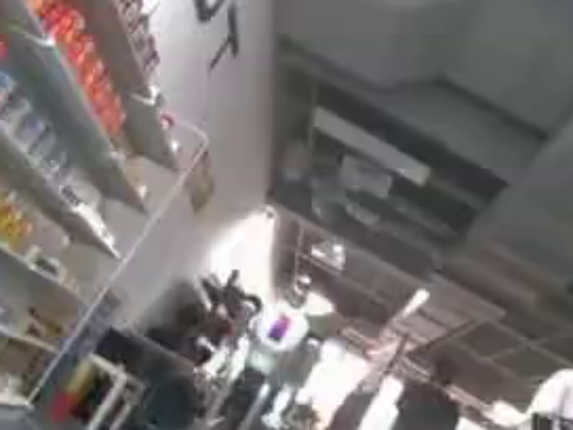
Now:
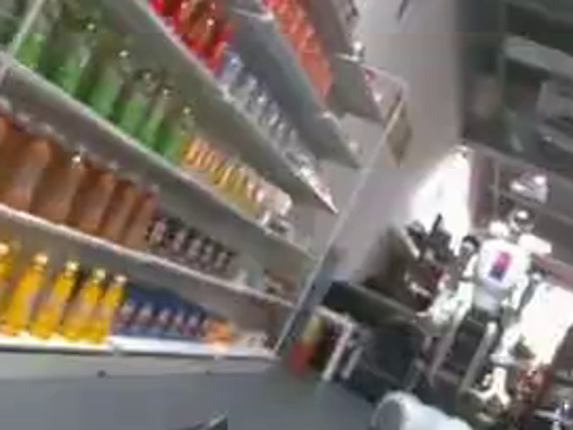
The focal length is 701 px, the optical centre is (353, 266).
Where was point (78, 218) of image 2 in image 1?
out of view
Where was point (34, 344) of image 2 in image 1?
out of view
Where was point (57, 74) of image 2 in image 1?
out of view
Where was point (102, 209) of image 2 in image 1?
out of view
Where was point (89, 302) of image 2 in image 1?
out of view
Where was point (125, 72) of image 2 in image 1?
out of view
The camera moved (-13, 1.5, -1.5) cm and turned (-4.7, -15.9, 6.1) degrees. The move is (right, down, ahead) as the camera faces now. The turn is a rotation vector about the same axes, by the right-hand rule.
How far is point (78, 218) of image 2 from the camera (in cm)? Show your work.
Same point in image 1: out of view, so can't triangulate
Depth by eye ≈ 199.9 cm
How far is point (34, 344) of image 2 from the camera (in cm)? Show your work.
Same point in image 1: out of view, so can't triangulate
Depth by eye ≈ 191.8 cm
